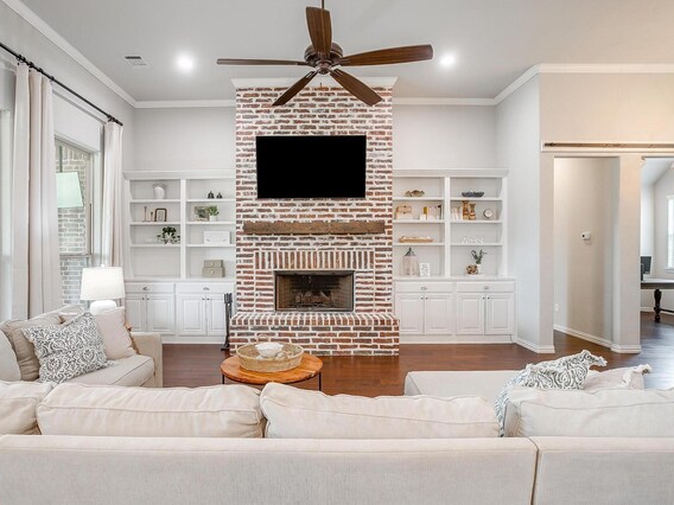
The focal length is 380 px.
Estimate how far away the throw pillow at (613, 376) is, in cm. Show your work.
Endpoints: (589, 375), (650, 372)
Actual size ≈ 25.5 cm
Size in the image = √((650 − 589)² + (375 − 372)²) = 61 px
Distance from the camera = focal length × actual size / size in the image = 380 × 25.5 / 61 = 158.9 cm
